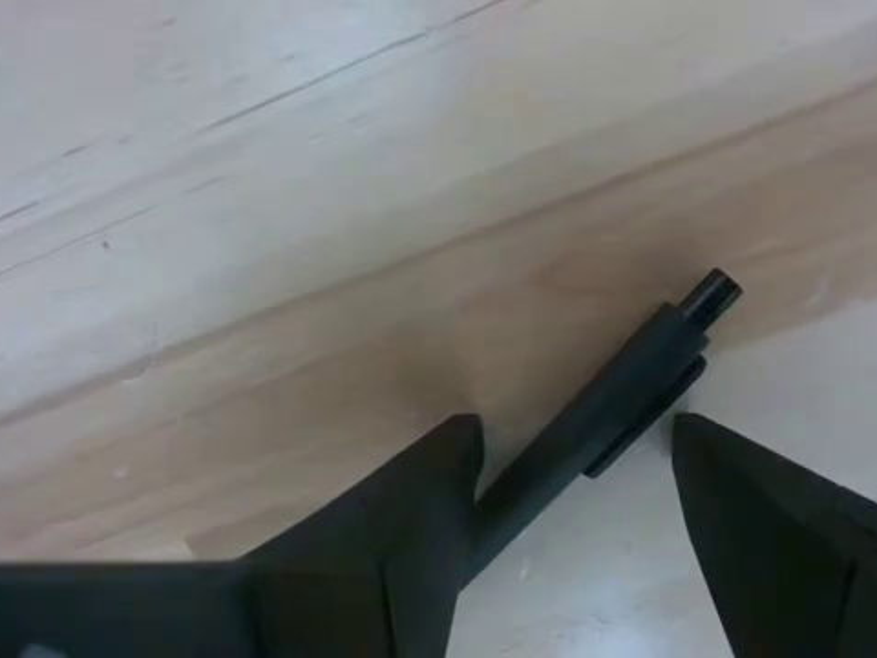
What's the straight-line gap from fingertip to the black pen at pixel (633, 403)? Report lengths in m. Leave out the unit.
0.015

